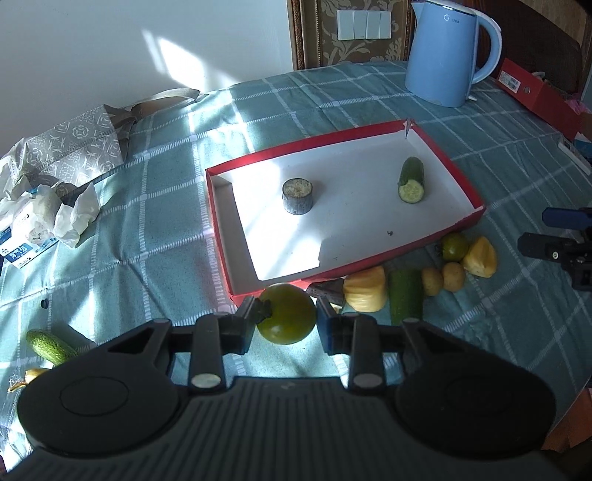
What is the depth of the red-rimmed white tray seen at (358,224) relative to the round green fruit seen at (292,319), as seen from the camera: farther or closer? farther
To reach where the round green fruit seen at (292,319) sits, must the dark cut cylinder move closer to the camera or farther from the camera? closer
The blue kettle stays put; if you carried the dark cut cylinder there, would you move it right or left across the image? right
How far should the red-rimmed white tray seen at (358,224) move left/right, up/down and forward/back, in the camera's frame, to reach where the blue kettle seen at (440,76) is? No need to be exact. 23 centimetres right, then 31 centimetres up, then 12 centimetres forward
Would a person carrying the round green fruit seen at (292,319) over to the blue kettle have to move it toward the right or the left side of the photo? right
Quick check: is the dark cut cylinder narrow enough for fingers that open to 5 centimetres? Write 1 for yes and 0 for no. 1
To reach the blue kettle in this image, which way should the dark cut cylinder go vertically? up
